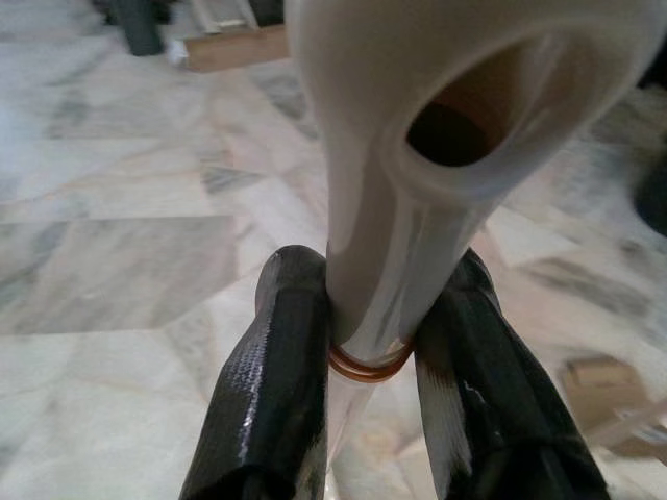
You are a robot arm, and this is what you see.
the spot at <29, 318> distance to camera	33.1 inches
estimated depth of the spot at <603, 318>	34.8 inches
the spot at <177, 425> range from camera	29.0 inches
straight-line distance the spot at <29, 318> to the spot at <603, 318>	46.0 inches
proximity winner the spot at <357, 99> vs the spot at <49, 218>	The spot at <357, 99>
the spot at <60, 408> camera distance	29.6 inches
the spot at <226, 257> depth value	36.5 inches
